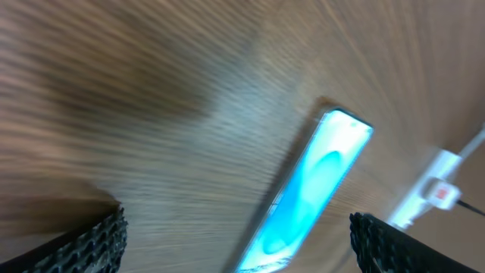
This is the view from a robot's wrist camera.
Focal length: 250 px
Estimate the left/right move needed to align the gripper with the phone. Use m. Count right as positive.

0.065

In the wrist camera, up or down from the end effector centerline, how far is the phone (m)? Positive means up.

0.004

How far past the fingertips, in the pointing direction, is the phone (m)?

0.074

